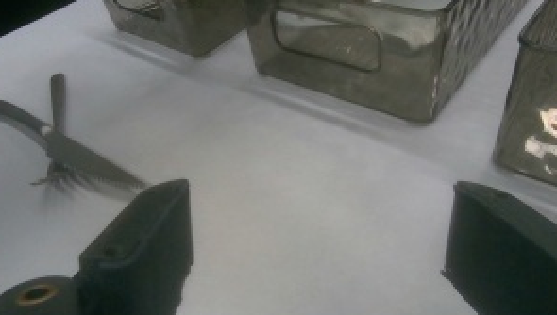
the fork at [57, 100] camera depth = 36.0 cm
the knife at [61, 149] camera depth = 30.6 cm
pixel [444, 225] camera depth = 20.8 cm
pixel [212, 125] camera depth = 30.1 cm
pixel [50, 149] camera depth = 30.8 cm
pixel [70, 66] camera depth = 40.3 cm
